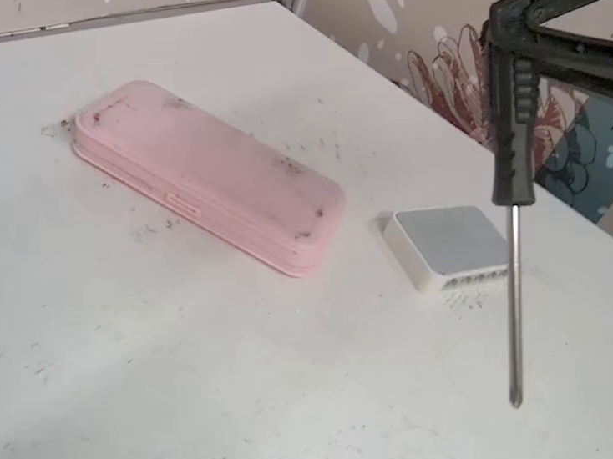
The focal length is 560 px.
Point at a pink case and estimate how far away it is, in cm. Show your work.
Position in the image: (244, 193)
Edge pixels: (90, 107), (330, 239)
Span in pixels = √((330 − 90)² + (239 − 107)²) = 274 px
Actual span ≈ 19.9 cm
Distance from the camera = focal length × actual span ÷ span in pixels = 560 × 19.9 ÷ 274 = 40.7 cm
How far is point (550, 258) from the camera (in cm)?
52.8
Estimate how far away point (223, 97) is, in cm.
54.7
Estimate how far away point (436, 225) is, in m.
0.466
